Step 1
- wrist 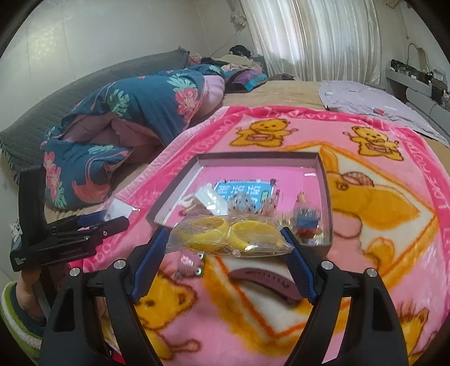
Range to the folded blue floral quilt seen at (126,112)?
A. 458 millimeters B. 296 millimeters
A. 458 millimeters
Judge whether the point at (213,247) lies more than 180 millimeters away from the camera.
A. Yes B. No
B. No
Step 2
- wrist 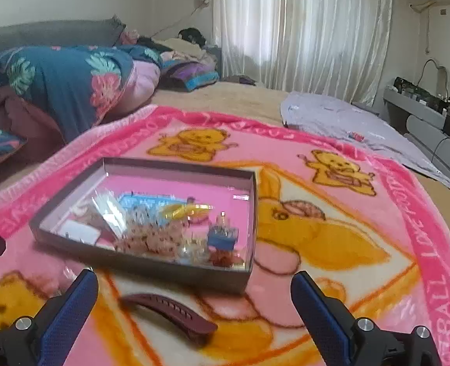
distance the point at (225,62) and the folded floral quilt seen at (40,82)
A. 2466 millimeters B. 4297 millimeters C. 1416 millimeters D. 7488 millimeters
A. 2466 millimeters
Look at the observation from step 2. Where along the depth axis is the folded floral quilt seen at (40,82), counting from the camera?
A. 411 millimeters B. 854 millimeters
A. 411 millimeters
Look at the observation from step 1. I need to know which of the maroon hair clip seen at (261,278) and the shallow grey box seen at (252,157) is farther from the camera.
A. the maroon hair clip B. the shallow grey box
B. the shallow grey box
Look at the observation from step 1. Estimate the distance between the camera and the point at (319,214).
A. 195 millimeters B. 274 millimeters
A. 195 millimeters
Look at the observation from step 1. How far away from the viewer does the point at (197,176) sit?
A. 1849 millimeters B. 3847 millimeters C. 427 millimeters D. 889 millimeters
C. 427 millimeters
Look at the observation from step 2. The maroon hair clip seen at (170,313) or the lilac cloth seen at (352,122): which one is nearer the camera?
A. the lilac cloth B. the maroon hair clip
B. the maroon hair clip
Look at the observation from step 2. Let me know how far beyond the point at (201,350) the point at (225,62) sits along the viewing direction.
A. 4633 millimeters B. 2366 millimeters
B. 2366 millimeters
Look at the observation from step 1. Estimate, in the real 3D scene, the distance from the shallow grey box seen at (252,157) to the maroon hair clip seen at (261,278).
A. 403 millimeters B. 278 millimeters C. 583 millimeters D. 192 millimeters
B. 278 millimeters
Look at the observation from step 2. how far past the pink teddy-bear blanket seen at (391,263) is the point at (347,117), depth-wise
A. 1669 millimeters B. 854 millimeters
B. 854 millimeters
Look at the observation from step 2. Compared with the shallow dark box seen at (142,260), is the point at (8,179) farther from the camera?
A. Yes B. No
A. Yes
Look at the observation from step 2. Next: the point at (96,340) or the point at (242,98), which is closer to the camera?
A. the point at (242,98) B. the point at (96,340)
B. the point at (96,340)
